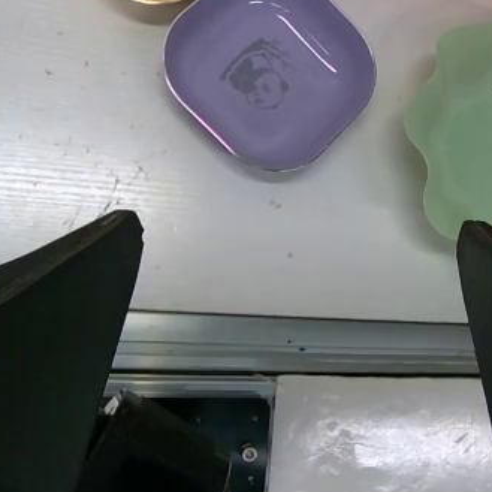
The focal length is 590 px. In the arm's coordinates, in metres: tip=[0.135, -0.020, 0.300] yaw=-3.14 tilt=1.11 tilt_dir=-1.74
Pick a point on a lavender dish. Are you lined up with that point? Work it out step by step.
Lavender dish: pixel (271, 63)
Where the gripper would land if lowered straight down: (182, 258)
Offset right in the image ≈ 0.060 m
Offset up in the image ≈ 0.154 m
Image right, in the arm's axes = (cos(yaw), sin(yaw)) = (cos(-3.14), sin(-3.14)) = (-1.000, -0.002)
Image up, in the arm's axes = (-sin(yaw), cos(yaw)) = (0.002, -1.000)
Move = offset right × image right + offset up × image up = 0.060 × (-1.000, -0.002) + 0.154 × (0.002, -1.000) = (-0.060, -0.154) m
Goal = tip + move = (0.135, -0.020) + (-0.060, -0.154) = (0.075, -0.174) m
Length of the move = √((-0.060)² + (-0.154)²) = 0.165 m
Lined up (within 0.02 m)? 0.165 ≥ 0.02, so no
